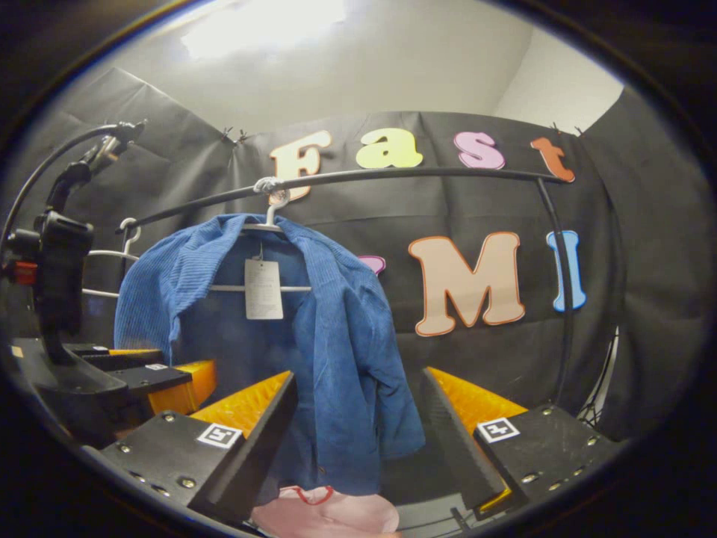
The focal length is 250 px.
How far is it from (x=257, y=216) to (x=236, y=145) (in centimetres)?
95.5

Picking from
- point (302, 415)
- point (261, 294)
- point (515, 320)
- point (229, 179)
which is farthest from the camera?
point (229, 179)

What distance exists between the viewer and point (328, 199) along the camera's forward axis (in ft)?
2.469

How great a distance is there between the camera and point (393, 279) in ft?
2.143

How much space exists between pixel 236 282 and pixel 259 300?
4.1 centimetres

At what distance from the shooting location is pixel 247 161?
851 mm

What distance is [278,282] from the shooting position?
0.990 feet

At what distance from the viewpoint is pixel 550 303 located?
1.851ft

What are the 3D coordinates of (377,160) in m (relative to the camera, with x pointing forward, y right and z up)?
(0.770, 0.068, 0.438)

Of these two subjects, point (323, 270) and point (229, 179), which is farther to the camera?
point (229, 179)

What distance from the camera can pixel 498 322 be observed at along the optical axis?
583mm

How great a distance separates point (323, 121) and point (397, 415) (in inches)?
46.67

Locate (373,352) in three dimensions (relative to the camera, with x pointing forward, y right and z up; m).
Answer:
(0.297, 0.019, -0.124)

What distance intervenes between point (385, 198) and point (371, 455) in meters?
0.744

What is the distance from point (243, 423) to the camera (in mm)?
73

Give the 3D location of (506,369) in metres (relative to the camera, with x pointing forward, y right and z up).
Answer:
(0.550, 0.441, -0.333)

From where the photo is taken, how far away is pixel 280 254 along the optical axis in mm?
325

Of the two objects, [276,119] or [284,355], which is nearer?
[284,355]

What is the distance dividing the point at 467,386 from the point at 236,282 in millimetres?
282

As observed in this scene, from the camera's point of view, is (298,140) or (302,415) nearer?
(302,415)

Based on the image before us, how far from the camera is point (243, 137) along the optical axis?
3.005 feet

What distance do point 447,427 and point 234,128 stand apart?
4.628 ft

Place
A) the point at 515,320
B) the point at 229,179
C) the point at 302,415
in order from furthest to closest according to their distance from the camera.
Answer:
the point at 229,179 → the point at 515,320 → the point at 302,415
